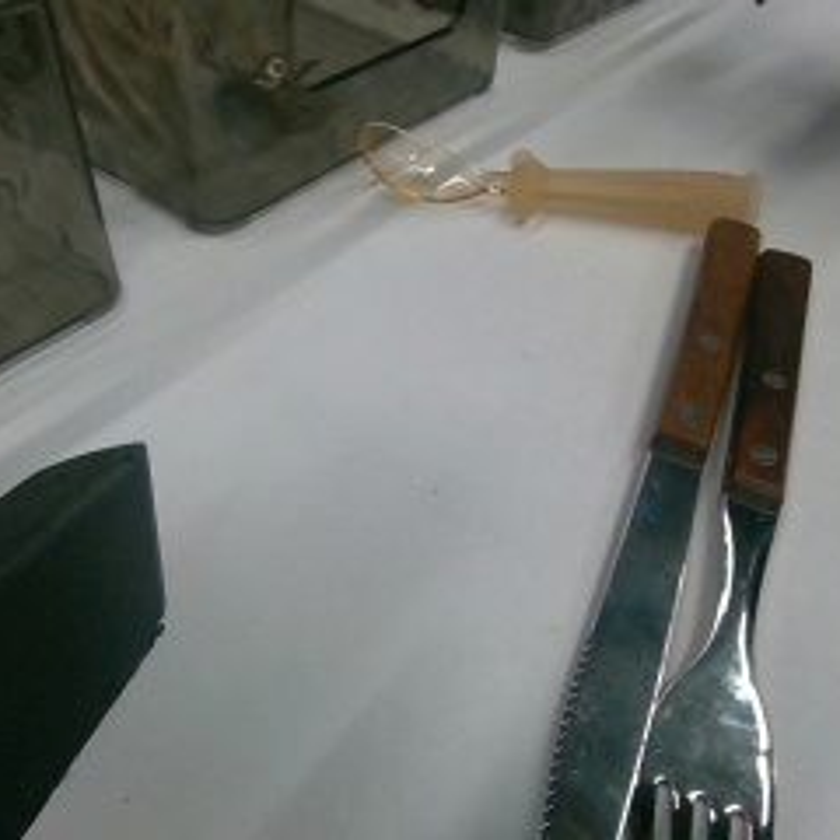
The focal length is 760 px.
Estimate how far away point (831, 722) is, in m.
0.144
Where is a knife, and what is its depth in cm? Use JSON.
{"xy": [624, 656], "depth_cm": 14.3}
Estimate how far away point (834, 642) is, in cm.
15.5
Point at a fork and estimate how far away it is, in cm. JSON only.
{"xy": [705, 778], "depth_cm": 13.1}
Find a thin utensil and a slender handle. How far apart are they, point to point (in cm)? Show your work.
Thin utensil: pixel (677, 201), depth ~ 23.9 cm
Slender handle: pixel (701, 376), depth ~ 18.8 cm
Offset in the image plane ~ 5.9 cm
Depth offset = 23.9 - 18.8 = 5.1 cm
Straight-line distance = sqrt(offset in the image plane**2 + depth offset**2) = sqrt(5.9**2 + 5.1**2) = 7.8 cm
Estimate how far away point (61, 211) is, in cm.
17.0
